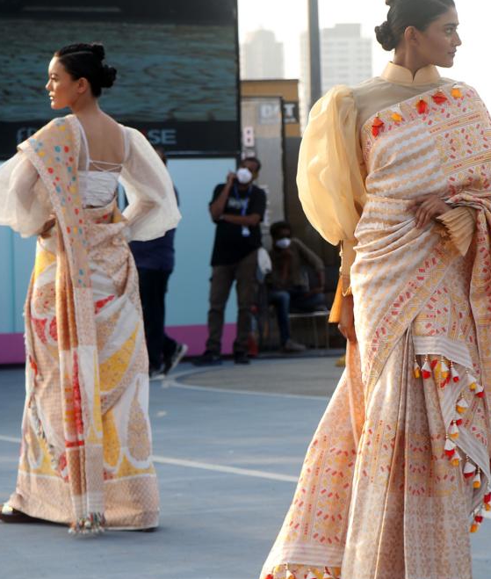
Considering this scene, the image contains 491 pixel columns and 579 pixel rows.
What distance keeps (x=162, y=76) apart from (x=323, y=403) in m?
6.50

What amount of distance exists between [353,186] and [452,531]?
1055 millimetres

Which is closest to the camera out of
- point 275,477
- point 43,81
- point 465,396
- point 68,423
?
point 465,396

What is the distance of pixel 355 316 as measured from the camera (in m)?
4.83

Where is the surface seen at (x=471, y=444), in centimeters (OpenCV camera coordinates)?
(63, 43, 463)

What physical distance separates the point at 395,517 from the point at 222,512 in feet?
7.98

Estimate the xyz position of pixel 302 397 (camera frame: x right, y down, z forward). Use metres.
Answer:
(0.43, 0.81, 12.34)

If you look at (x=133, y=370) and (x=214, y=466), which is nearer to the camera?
(x=133, y=370)

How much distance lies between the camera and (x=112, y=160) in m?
6.93

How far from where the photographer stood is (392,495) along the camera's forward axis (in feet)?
15.0

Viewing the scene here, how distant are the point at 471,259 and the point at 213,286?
1121cm

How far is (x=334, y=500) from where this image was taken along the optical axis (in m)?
4.76

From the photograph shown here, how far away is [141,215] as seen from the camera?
7.28 meters

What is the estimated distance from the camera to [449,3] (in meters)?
4.81

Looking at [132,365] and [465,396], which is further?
[132,365]

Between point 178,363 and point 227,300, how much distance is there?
0.97 m

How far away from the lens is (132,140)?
7.06 metres

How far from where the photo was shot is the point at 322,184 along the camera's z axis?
4.85 meters

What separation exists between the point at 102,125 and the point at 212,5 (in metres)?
10.8

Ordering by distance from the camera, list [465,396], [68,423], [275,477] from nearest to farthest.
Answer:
[465,396] → [68,423] → [275,477]

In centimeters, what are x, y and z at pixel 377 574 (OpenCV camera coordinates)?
(36, 78, 453)

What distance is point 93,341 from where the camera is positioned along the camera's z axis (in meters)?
6.76

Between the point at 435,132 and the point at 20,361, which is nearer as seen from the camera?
the point at 435,132
